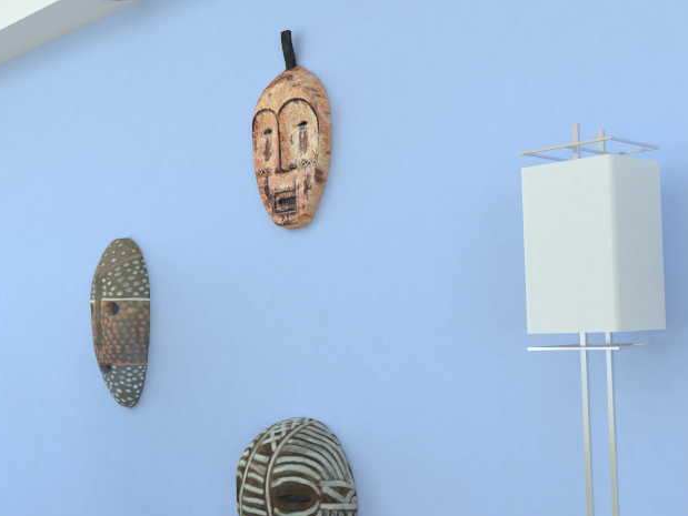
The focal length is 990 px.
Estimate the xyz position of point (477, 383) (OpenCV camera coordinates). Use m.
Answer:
(0.29, 0.28, 2.17)

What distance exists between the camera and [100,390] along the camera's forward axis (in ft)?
10.4

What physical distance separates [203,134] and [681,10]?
1393mm

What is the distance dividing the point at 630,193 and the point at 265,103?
1.13 m

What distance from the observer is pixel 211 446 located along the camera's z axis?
2.79 m

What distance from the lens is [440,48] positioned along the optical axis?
89.4 inches

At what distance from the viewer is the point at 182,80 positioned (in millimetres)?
2908

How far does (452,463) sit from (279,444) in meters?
0.45

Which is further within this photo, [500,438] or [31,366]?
[31,366]

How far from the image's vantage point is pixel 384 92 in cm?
238

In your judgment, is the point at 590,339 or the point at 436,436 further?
the point at 436,436

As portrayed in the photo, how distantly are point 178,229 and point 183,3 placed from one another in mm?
658

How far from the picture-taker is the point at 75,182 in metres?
3.30

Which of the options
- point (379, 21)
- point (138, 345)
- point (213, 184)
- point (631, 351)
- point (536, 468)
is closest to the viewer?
point (631, 351)

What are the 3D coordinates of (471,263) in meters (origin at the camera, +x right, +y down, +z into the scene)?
(0.28, 0.01, 2.20)

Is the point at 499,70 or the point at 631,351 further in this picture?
the point at 499,70

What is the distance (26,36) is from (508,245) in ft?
6.62

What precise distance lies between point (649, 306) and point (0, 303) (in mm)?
2629

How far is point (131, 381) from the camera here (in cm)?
299

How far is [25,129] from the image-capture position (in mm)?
3538

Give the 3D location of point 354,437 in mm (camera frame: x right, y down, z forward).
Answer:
(25, 444, 2416)

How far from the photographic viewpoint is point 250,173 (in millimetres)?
2697

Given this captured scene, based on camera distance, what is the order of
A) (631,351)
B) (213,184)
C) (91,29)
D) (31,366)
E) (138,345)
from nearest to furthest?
1. (631,351)
2. (213,184)
3. (138,345)
4. (91,29)
5. (31,366)
